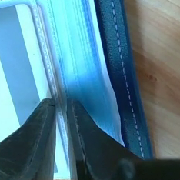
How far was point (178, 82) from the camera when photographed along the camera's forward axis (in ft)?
0.44

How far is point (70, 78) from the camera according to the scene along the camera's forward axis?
0.14m

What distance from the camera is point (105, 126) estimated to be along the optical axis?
14.1 centimetres

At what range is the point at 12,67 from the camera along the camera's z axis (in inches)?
5.57

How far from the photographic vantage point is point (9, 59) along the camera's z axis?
0.14 m

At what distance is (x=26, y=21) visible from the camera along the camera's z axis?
0.13 m

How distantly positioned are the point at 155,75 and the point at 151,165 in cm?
10.4

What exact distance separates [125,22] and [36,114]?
0.157 ft

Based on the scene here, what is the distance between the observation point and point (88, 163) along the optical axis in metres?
0.08

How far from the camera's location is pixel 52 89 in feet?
0.47

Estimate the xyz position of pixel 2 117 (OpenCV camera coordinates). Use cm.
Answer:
(-4.1, 1.3, 15.3)

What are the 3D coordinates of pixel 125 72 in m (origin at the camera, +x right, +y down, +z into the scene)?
(0.014, -0.007, 0.132)

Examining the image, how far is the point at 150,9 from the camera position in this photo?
0.410ft

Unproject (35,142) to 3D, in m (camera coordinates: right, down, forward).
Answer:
(-0.015, 0.015, 0.092)

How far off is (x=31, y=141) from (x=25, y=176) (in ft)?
0.10

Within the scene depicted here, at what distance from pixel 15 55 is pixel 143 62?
0.05 meters

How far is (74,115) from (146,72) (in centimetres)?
3.8

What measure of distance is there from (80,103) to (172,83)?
3.7cm
